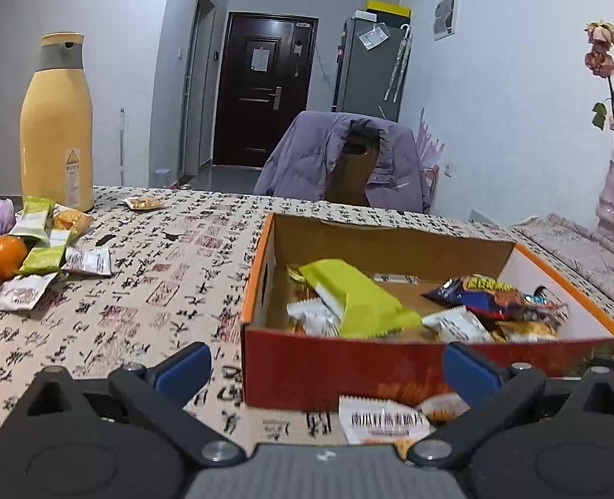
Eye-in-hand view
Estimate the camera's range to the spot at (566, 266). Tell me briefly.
That's 58.7 cm.
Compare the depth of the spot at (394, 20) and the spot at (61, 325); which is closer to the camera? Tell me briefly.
The spot at (61, 325), by the look of it.
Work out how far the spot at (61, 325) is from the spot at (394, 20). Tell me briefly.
338.2 cm
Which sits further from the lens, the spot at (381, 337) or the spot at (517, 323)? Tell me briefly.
The spot at (517, 323), it's more distant.
